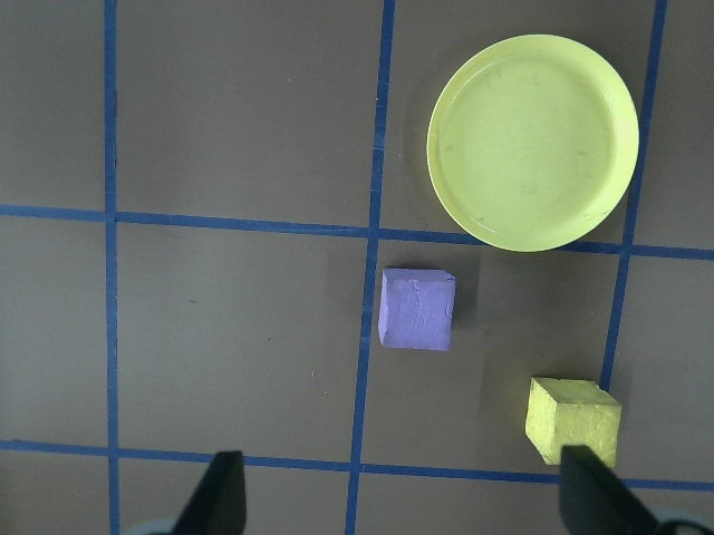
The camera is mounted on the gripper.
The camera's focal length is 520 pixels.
| distance from camera to the point at (32, 390) | 0.51m. |
| the point at (56, 50) to the point at (248, 271) dist | 0.25m. |
| spatial distance the point at (89, 45) to the point at (360, 217) | 0.28m. |
| depth reading for the point at (438, 180) | 0.46m. |
| the point at (89, 45) depth from viewpoint | 0.45m. |
| the point at (248, 271) depth (from camera) | 0.48m. |
